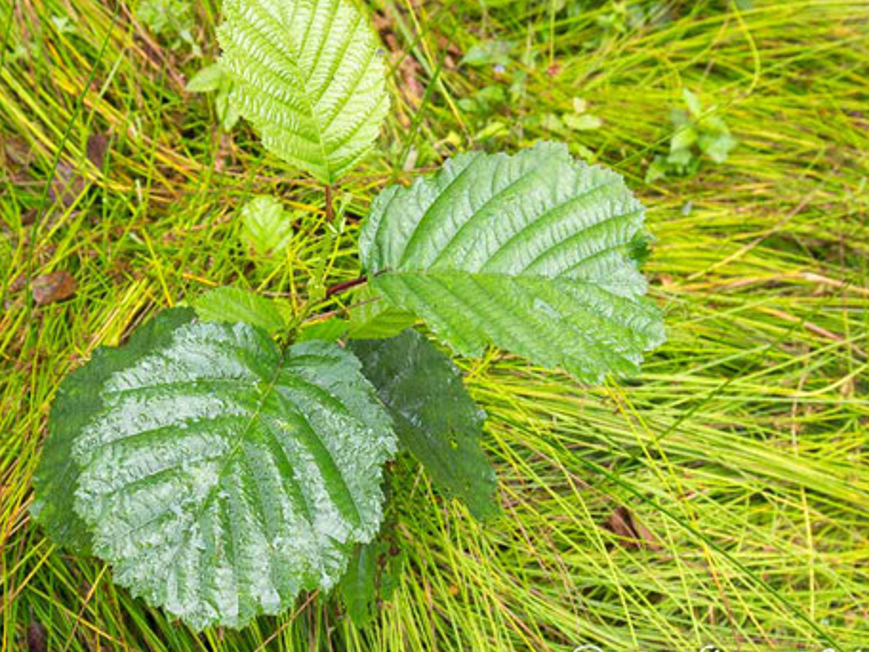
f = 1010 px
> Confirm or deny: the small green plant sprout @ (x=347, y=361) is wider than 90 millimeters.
yes
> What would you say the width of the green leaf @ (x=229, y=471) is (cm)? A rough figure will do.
8
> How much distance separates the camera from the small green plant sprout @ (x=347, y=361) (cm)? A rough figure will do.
28
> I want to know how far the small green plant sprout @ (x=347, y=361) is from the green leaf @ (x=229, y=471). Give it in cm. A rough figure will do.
4
